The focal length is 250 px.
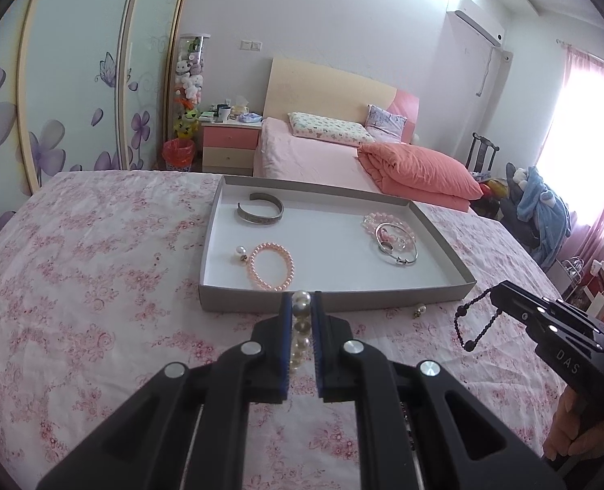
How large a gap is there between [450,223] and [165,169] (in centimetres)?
204.3

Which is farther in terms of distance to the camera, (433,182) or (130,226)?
(433,182)

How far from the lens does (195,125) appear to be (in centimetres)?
170.5

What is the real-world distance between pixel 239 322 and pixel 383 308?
149 millimetres

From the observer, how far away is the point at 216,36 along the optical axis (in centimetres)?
142.3

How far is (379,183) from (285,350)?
1.357m

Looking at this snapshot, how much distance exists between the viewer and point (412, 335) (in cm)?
23.1

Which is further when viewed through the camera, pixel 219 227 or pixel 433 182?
pixel 433 182

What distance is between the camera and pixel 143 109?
4.214ft

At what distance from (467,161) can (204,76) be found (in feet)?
8.756

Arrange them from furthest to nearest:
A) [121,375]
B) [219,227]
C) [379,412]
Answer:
[219,227] > [121,375] > [379,412]

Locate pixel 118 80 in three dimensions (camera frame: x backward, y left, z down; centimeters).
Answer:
(-85.5, 100.8, -89.4)

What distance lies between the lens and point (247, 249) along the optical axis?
28.0 centimetres

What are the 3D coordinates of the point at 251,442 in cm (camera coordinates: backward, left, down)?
(-13.0, 3.5, 13.8)

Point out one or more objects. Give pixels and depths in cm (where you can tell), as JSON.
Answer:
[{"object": "pearl earring", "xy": [240, 252], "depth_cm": 26.1}, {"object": "pink pearl bracelet", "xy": [270, 267]}, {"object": "silver cuff bangle", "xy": [260, 214]}, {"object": "pink floral bedspread", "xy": [79, 291]}, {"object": "white pearl bracelet", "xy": [301, 331]}]

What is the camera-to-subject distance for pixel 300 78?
1.763 m

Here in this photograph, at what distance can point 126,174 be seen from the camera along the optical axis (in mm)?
356

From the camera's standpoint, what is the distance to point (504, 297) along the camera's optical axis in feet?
0.469
